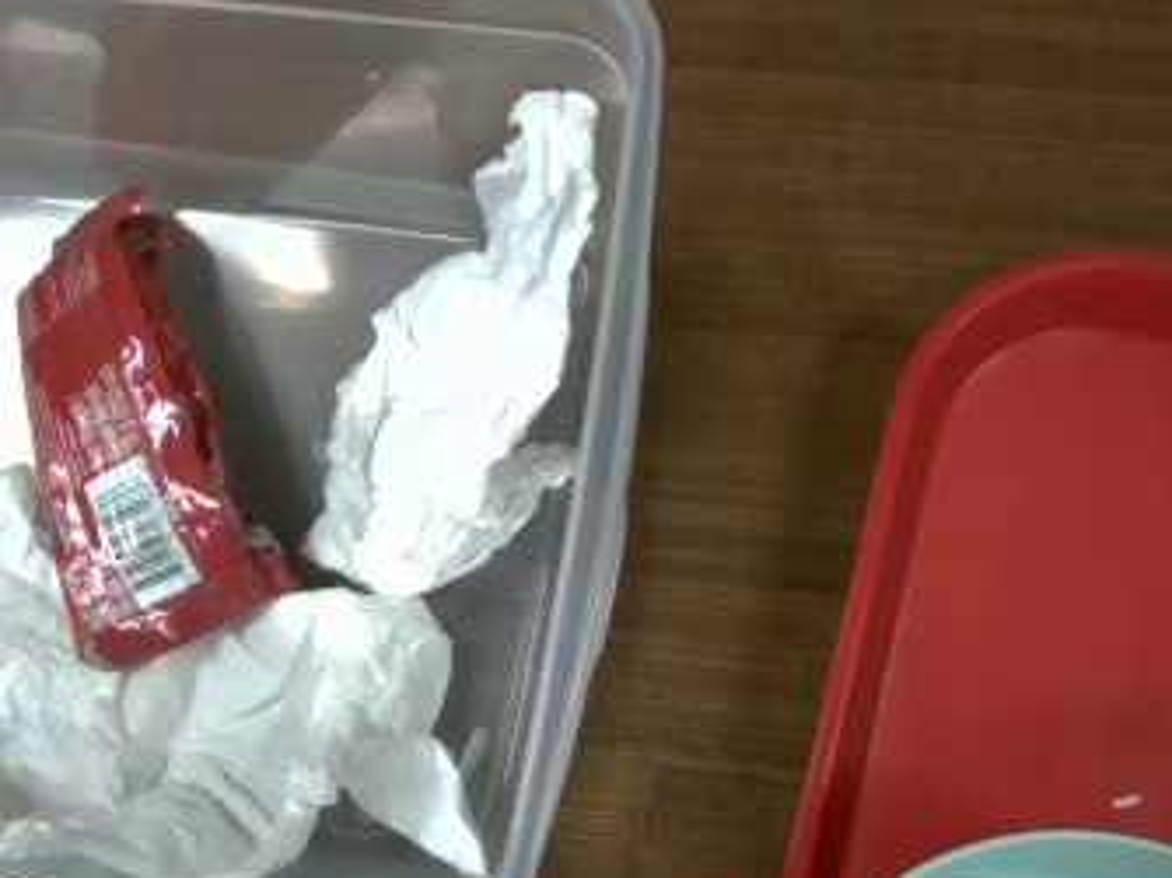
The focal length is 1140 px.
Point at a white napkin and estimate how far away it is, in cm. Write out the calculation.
Position in the image: (435, 484)
Edges: (420, 593), (523, 100)
Apparent size = sqrt((523 - 420)**2 + (593 - 100)**2) = 504 px
True size ~ 10.8 cm
Depth = focal length * true size / apparent size = 1140 * 10.8 / 504 = 24.4 cm
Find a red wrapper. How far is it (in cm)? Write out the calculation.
Position in the image: (173, 568)
Edges: (64, 237), (195, 639)
Apparent size = sqrt((195 - 64)**2 + (639 - 237)**2) = 423 px
True size ~ 10.7 cm
Depth = focal length * true size / apparent size = 1140 * 10.7 / 423 = 28.8 cm
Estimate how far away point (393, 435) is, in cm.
26.1
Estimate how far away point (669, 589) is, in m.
0.287
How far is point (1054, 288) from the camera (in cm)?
26.8
